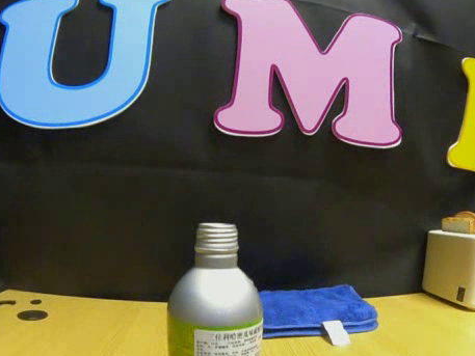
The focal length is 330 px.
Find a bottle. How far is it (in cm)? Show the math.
Position in the image: (212, 299)
Opposite edges: (168, 339), (261, 339)
Size in pixels = 261 − 168 = 93 px
Actual size ≈ 5.6 cm
Distance from the camera = focal length × actual size ÷ size in pixels = 330 × 5.6 ÷ 93 = 19.9 cm
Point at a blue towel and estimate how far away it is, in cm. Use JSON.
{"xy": [295, 309], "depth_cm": 50.9}
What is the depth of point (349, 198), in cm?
56.1
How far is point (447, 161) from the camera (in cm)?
55.8
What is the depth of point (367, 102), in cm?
51.2
